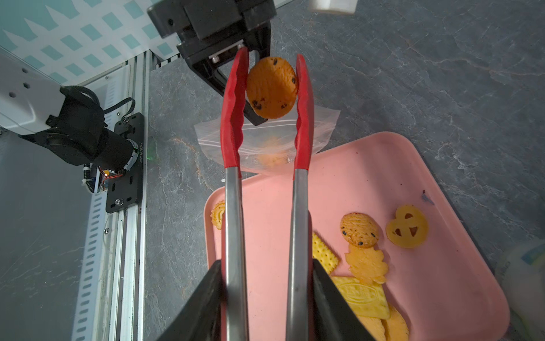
Q: Give the depth of the spot at 42,124 relative to the camera. Report lengths in m. Answer in a sentence.
A: Its depth is about 0.237 metres.
Q: farther from camera: the spot at 395,211 than the spot at 330,70? Return a boolean.
A: false
Q: Is the spot at 457,332 or the spot at 92,199 the nearer one? Answer in a sentence.
A: The spot at 457,332 is closest.
Q: Is the spot at 110,218 more distant from the camera than 0.7 metres? Return a boolean.
A: false
